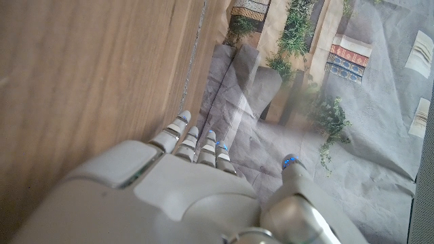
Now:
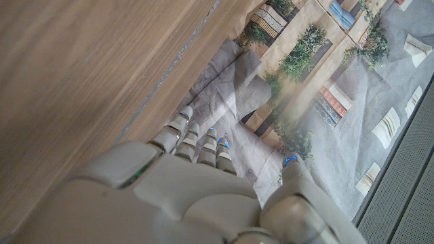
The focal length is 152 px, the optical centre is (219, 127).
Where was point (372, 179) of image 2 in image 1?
[425, 117]
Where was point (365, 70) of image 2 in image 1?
[373, 5]
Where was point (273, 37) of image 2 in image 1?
[261, 20]
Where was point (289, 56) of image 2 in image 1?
[285, 31]
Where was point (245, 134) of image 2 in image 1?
[270, 129]
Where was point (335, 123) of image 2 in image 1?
[360, 76]
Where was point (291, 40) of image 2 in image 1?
[281, 13]
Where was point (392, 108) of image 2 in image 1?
[419, 32]
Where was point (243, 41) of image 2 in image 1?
[232, 39]
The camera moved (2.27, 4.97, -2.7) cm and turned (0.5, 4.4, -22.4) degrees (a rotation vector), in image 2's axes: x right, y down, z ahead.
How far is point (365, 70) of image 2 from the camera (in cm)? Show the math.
Same point in image 1: (373, 5)
Lens distortion: small, but non-square pixels can throw off triangulation
Estimated depth ≈ 62.3 cm
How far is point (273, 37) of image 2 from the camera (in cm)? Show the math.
Same point in image 1: (261, 20)
Lens distortion: small, but non-square pixels can throw off triangulation
Estimated depth ≈ 58.7 cm
